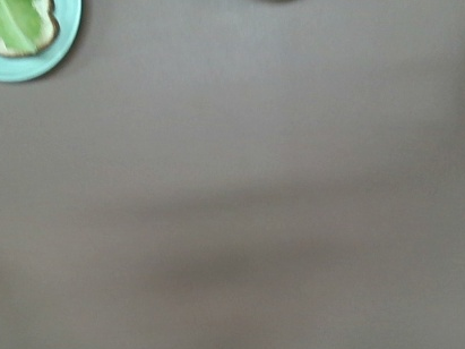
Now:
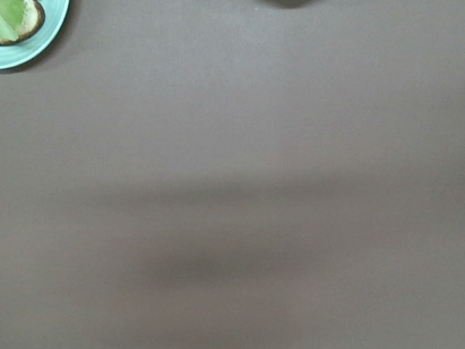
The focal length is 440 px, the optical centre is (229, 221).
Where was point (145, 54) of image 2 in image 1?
[152, 56]
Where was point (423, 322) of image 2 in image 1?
[432, 295]
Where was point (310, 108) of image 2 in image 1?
[309, 95]
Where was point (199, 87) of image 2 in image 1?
[204, 83]
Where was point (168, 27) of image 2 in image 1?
[171, 30]
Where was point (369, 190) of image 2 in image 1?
[370, 170]
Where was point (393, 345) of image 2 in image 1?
[404, 318]
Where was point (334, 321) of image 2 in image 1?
[345, 298]
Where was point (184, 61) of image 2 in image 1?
[189, 60]
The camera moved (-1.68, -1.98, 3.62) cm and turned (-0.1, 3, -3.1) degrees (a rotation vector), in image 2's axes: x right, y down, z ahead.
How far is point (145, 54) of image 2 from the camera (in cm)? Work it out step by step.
Same point in image 1: (152, 56)
Lens distortion: small
Corrected for the turn = (152, 56) rotated by (0.1, -3, 3.1) degrees = (137, 49)
Disparity in x = 137 - 145 = -8 px, too small to triangulate
Depth ≈ 51.0 cm
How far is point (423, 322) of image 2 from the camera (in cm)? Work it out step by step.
Same point in image 1: (432, 295)
Lens distortion: small
Corrected for the turn = (432, 295) rotated by (0.1, -3, 3.1) degrees = (401, 303)
Disparity in x = 401 - 423 = -22 px
Pixels from centre = 401 - 229 = 172 px
Depth = (focal length × move right - pixels from centre × move ahead) / disparity = (440 × (-1.68) - 172 × 3.62) / (-22) = (-739.2 - 622.64) / (-22) = -1361.84 / (-22) = 61.9 cm
